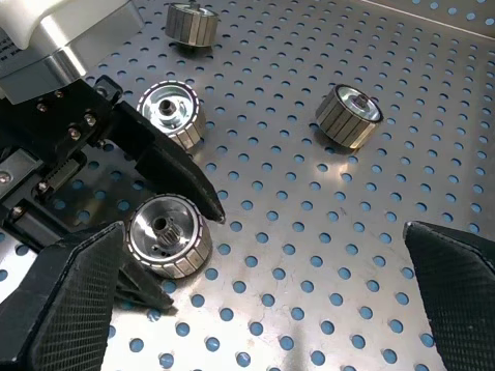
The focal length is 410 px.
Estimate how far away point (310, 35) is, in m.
0.322
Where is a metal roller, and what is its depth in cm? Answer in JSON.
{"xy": [347, 115], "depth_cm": 23.7}
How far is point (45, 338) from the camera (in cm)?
6.1
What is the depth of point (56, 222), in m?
0.155
